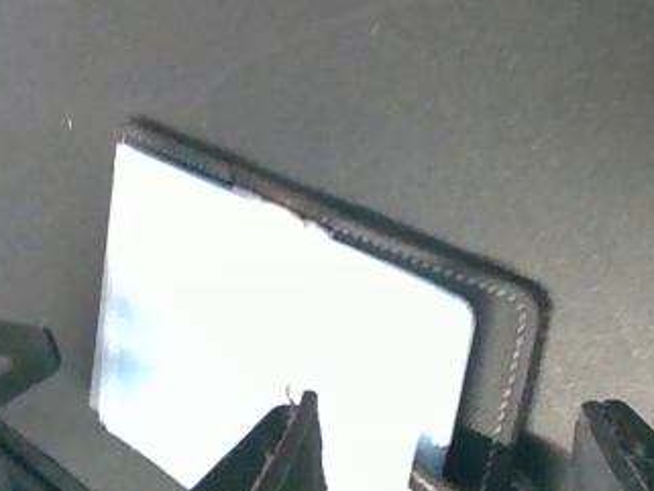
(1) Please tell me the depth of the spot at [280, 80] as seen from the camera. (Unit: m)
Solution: 0.211
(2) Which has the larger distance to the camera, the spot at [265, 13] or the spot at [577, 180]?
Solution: spot at [265, 13]
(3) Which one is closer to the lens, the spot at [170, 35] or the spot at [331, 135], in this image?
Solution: spot at [331, 135]
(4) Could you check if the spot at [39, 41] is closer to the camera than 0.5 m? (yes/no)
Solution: yes
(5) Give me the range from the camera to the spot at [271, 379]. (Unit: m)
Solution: 0.219
